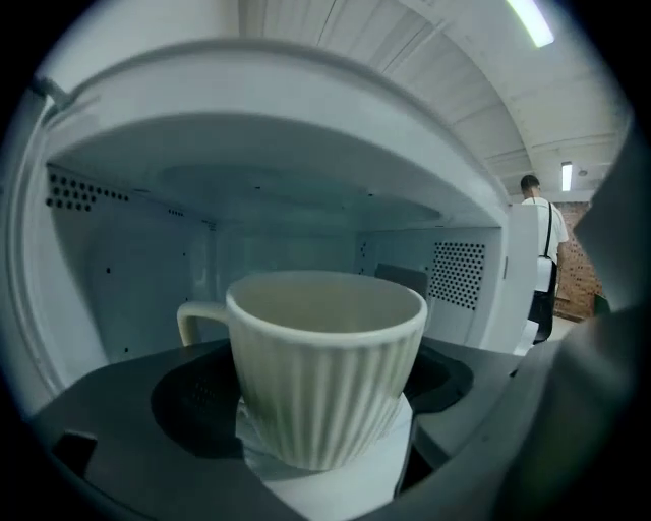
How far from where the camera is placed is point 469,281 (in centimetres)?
21.1

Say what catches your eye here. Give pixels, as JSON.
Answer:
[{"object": "pale ribbed cup", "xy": [327, 356]}, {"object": "person", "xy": [556, 224]}]
